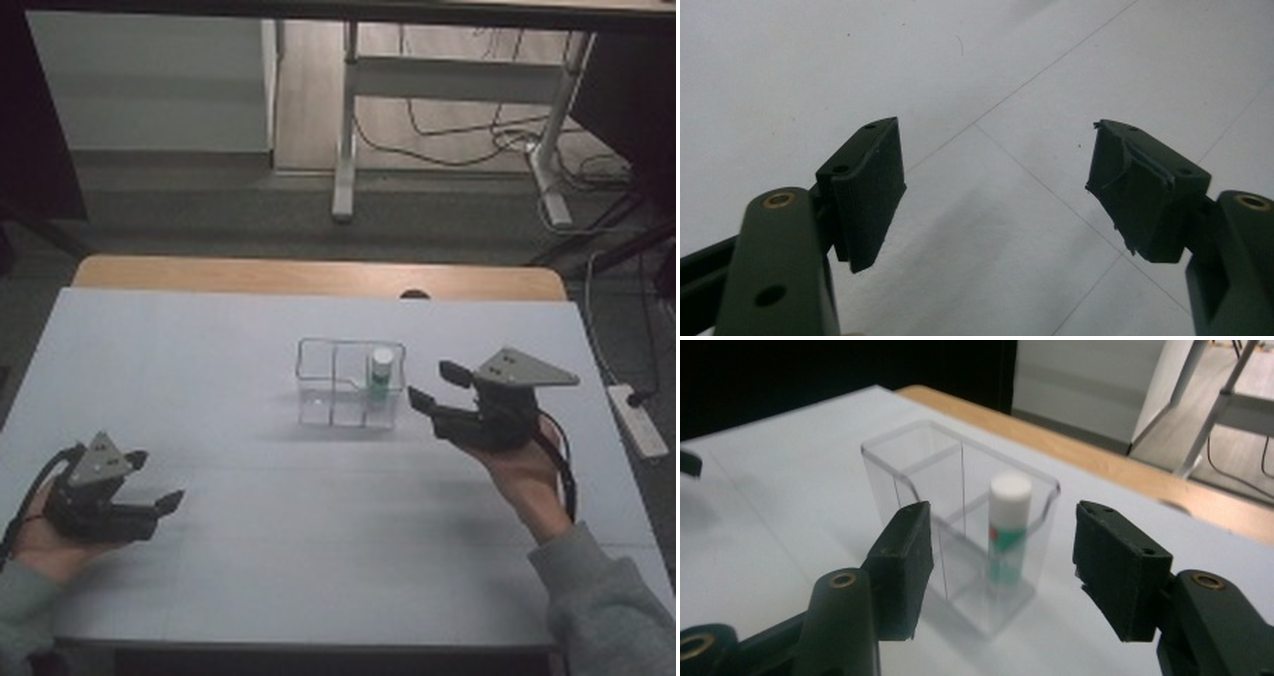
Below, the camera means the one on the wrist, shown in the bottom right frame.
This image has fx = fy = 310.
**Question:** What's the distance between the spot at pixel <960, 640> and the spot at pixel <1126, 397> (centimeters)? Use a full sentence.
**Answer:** The 3D distance between the spot at pixel <960, 640> and the spot at pixel <1126, 397> comes to 159.1 cm.

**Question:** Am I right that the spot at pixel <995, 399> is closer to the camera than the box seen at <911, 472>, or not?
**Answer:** no

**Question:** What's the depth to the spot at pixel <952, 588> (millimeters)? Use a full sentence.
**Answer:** In camera coordinates, the spot at pixel <952, 588> has a depth of 211 mm.

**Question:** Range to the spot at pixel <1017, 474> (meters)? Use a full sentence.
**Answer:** The spot at pixel <1017, 474> appears at a camera distance of 0.197 m.

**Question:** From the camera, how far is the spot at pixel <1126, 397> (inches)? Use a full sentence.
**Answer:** The depth of the spot at pixel <1126, 397> is 58.0 in.

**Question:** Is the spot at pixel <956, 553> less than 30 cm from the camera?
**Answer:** yes

